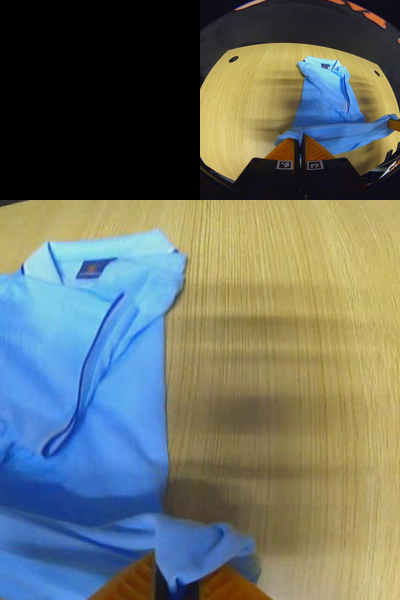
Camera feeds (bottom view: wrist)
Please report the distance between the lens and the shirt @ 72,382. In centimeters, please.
roughly 27 cm

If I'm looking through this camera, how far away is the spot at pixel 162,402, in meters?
roughly 0.26 m

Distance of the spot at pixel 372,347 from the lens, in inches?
roughly 11 in

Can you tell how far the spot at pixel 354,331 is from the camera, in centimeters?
roughly 29 cm

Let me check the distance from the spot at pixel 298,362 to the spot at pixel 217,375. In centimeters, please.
roughly 7 cm

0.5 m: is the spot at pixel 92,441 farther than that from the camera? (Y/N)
N

